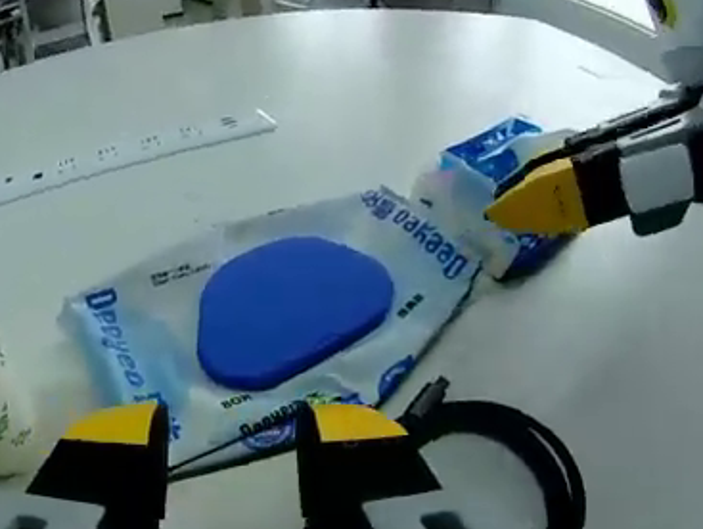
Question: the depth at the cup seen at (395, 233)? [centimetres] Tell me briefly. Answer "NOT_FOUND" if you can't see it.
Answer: NOT_FOUND

Question: What distance is there between the surface at (368, 121) and the surface at (177, 129)? [centimetres] Use a full sentence.
Answer: The actual distance between the surface at (368, 121) and the surface at (177, 129) is close to 20.1cm.

Question: Give the pixel coordinates of a blue tissue pack. Answer "NOT_FOUND" if you can't see it.
Answer: (498, 161)

Question: Point to the white table, then give the depth in centimetres. Answer "NOT_FOUND" if you can't see it.
Answer: (403, 75), 53.9cm

Question: How far is the blue oval lid from where the picture was taken? [centimetres] Use a full sentence. Answer "NOT_FOUND" if you can't see it.
Answer: The distance between the camera and the blue oval lid comes out to 20.6cm.

